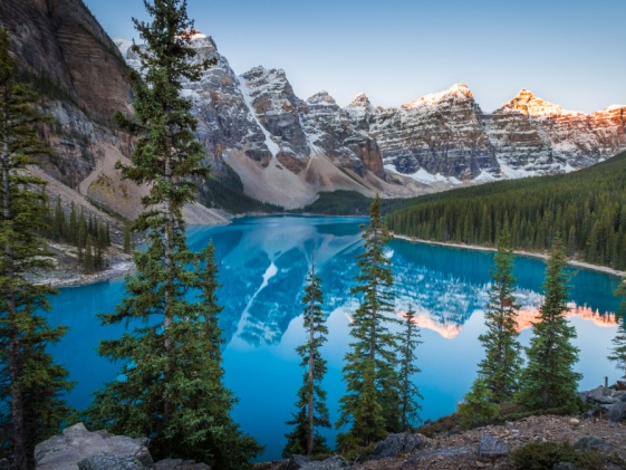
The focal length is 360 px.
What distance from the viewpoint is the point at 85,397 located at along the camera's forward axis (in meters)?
23.7

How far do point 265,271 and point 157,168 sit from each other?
5673 cm

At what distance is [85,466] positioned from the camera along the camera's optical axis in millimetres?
7740

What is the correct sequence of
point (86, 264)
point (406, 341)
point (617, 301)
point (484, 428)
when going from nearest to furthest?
point (484, 428), point (406, 341), point (617, 301), point (86, 264)

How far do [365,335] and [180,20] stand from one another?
15043 millimetres

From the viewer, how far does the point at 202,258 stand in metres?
10.5

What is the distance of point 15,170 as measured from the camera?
38.4 feet

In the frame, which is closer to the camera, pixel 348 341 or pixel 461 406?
pixel 461 406

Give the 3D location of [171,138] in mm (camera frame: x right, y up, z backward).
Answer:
(-3864, 2662, -10386)

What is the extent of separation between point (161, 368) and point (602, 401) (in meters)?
15.5

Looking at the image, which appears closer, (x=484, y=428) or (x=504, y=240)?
(x=484, y=428)

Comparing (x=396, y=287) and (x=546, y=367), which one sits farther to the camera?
(x=396, y=287)

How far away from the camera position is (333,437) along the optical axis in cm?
1938

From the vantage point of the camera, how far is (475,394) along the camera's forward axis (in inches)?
484

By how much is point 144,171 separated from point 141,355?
4.93m

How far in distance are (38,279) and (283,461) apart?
43843 mm

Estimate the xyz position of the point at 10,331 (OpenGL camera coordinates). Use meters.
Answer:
(-8.91, -2.87, -11.65)

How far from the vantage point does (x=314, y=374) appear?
16607 millimetres

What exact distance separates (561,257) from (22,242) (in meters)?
20.5

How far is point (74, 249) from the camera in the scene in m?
58.9

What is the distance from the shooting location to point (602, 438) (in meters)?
7.57

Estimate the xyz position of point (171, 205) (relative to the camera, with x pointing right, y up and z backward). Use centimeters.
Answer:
(-377, 78, -1014)

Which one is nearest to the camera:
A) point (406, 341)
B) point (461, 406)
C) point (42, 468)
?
point (42, 468)
